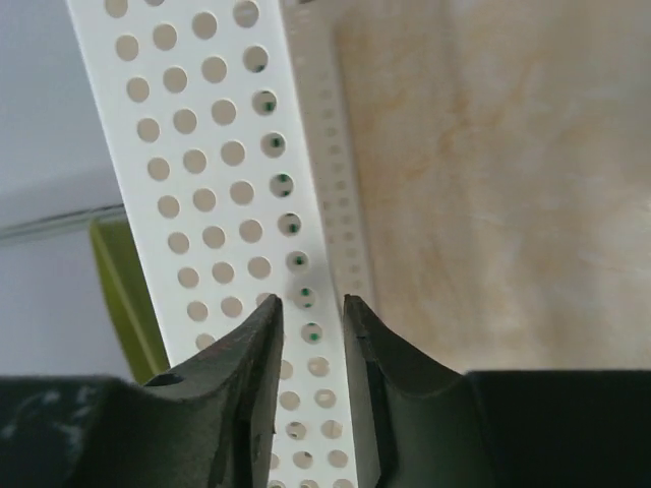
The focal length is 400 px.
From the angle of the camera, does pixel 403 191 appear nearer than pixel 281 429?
No

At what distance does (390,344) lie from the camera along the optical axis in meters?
0.095

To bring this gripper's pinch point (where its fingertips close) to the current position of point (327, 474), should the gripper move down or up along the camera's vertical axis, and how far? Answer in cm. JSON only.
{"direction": "down", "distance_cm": 7.3}

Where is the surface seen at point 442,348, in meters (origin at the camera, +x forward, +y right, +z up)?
(0.311, 0.092, -0.079)

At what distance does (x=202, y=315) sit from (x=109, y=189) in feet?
2.761

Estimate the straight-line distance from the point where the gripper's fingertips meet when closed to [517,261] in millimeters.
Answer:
152

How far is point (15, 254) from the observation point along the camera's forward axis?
2.880 feet

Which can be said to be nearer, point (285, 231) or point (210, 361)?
point (210, 361)

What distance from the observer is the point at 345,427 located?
6.11 inches

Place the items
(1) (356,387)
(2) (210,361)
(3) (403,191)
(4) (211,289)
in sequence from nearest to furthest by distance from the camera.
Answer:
(2) (210,361)
(1) (356,387)
(4) (211,289)
(3) (403,191)

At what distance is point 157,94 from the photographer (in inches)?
5.23

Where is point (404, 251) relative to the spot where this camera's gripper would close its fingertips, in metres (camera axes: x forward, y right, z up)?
(0.166, 0.066, 0.017)

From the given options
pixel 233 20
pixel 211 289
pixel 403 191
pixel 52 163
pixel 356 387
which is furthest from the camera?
pixel 52 163

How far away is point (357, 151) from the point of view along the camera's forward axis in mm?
326

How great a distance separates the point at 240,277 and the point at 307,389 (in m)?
0.051

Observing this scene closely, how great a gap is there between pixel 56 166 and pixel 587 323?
733 millimetres

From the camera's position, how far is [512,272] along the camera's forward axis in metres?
0.246

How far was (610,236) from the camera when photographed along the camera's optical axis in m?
0.197

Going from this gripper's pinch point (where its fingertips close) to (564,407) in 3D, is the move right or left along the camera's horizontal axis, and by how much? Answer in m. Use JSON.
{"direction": "right", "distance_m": 0.024}

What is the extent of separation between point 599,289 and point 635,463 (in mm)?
215

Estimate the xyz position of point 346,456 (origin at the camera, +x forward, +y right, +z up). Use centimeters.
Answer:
(16.0, 0.8, -8.5)

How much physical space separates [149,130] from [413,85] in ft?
0.618

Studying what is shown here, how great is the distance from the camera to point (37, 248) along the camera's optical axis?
0.899 m

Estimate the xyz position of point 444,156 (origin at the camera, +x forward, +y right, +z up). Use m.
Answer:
(0.261, 0.078, 0.060)

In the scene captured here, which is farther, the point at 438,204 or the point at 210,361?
the point at 438,204

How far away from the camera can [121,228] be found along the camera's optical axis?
55.3 cm

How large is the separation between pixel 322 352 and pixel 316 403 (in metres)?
0.022
